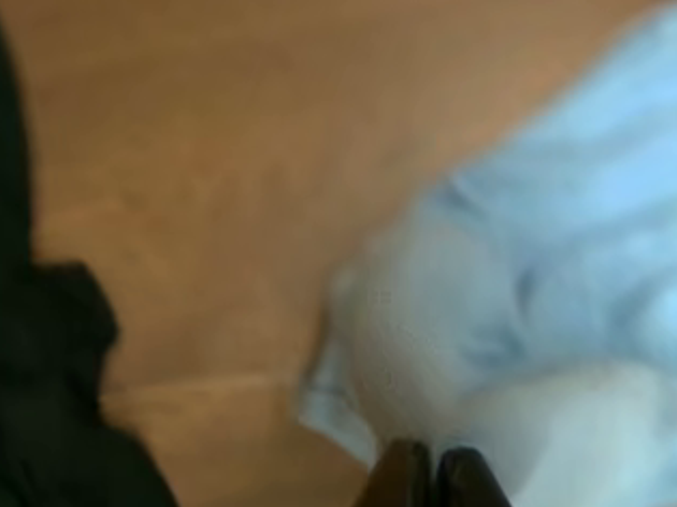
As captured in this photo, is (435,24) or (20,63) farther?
(20,63)

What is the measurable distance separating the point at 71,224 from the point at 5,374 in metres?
0.097

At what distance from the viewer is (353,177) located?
444mm

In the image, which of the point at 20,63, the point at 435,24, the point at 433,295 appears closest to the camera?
the point at 433,295

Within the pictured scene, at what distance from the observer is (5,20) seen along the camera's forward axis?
483 millimetres

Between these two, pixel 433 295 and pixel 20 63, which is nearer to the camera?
pixel 433 295

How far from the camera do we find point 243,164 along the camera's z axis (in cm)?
45.4

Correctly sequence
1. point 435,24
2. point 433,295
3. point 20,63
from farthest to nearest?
point 20,63 > point 435,24 > point 433,295

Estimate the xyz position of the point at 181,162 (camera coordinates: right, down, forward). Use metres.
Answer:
(-0.097, -0.058, 0.460)

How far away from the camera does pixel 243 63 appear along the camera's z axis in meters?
0.460

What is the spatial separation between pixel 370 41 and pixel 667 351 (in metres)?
0.270

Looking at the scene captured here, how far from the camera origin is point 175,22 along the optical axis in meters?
0.469

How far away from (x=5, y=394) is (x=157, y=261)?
110mm

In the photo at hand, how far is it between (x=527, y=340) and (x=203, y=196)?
0.221 metres

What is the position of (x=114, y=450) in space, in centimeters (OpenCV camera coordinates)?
(-12.7, 11.3, 42.9)

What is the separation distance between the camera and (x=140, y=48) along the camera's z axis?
47.0 centimetres

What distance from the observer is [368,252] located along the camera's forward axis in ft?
1.435

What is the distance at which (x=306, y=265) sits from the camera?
44.3 centimetres

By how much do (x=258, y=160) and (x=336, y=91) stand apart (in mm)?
66

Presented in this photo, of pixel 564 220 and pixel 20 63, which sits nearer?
pixel 564 220

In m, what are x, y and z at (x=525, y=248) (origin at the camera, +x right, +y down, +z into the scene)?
(0.117, -0.003, 0.424)

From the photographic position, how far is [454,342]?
1.316 feet

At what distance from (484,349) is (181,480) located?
19.9 cm
